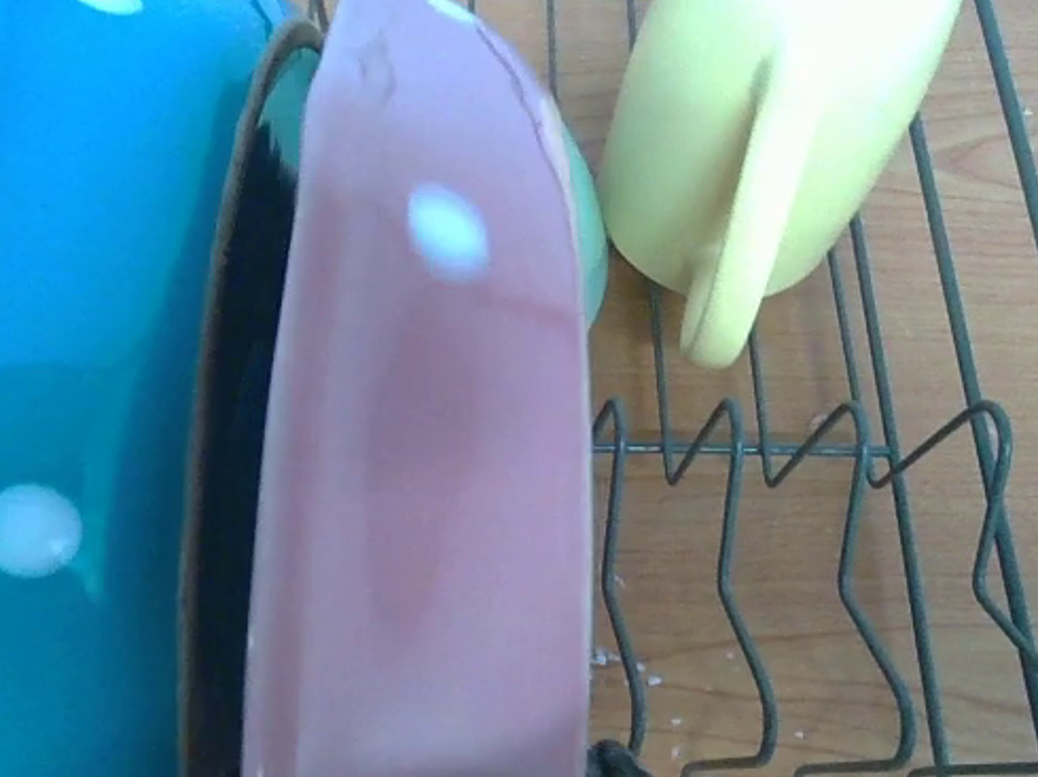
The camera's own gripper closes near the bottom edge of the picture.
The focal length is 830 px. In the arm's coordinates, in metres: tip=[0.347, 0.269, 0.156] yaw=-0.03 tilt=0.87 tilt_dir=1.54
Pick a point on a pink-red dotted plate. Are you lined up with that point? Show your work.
Pink-red dotted plate: at (414, 515)
Where the gripper would land, going straight down: (446, 771)
Offset right in the image ≈ -0.003 m
Offset up in the image ≈ 0.019 m
Image right, in the arm's axes = (cos(yaw), sin(yaw)) = (cos(-0.03), sin(-0.03)) = (1.000, -0.030)
Image up, in the arm's axes = (-sin(yaw), cos(yaw)) = (0.030, 1.000)
Move = offset right × image right + offset up × image up = -0.003 × (1.000, -0.030) + 0.019 × (0.030, 1.000) = (-0.002, 0.019) m
Target = tip + move = (0.347, 0.269) + (-0.002, 0.019) = (0.345, 0.288) m
Length of the move = √((-0.002)² + 0.019²) = 0.019 m
Lined up (within 0.02 m)? 0.019 < 0.02, so yes
